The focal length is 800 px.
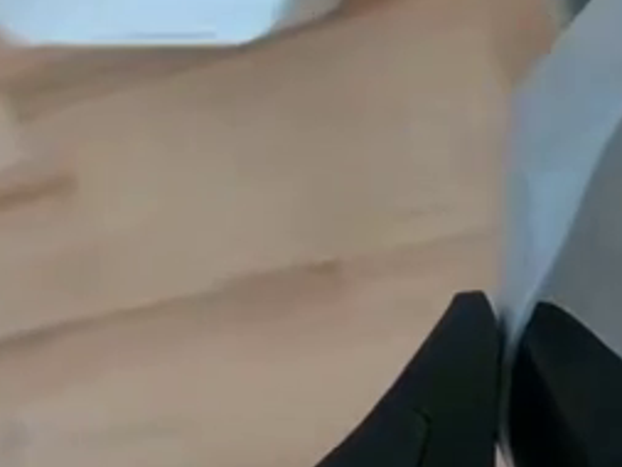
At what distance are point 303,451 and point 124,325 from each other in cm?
12.2

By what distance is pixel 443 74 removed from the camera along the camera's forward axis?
14.12 inches

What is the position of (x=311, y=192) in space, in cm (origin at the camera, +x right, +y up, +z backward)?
(0.2, 2.0, -40.1)

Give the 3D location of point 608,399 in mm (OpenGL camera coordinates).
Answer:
(28, -15, -72)

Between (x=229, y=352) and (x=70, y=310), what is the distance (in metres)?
0.102

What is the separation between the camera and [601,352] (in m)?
0.083

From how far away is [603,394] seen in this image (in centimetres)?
7.3

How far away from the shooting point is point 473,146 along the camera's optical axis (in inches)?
14.23

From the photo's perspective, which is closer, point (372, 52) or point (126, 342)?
point (372, 52)

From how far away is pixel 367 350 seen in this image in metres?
0.411

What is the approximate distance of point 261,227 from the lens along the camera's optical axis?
0.418 metres

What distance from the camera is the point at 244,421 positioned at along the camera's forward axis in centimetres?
45.3

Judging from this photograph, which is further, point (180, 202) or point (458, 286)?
point (180, 202)

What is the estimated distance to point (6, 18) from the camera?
34.5 cm

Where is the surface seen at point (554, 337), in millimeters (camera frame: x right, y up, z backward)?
(27, -12, -88)

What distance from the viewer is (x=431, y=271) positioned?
38.6 cm

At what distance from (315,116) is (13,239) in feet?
0.669

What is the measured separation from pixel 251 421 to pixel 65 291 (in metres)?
0.131

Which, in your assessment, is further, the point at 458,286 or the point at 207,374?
the point at 207,374

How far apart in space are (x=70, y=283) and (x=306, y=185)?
0.161 m

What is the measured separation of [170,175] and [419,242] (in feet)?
0.452
